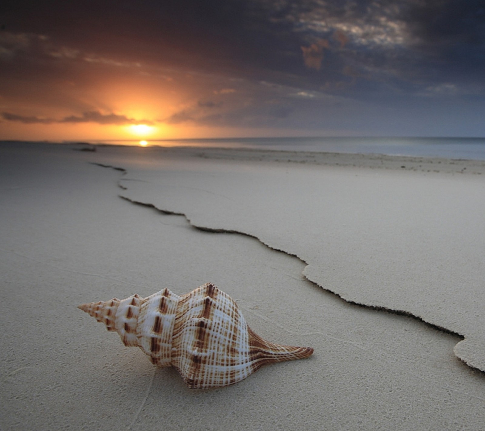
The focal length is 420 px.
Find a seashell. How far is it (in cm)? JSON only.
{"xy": [192, 335], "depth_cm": 21.6}
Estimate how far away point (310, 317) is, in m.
0.279
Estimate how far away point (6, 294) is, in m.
0.299
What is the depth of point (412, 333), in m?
0.261
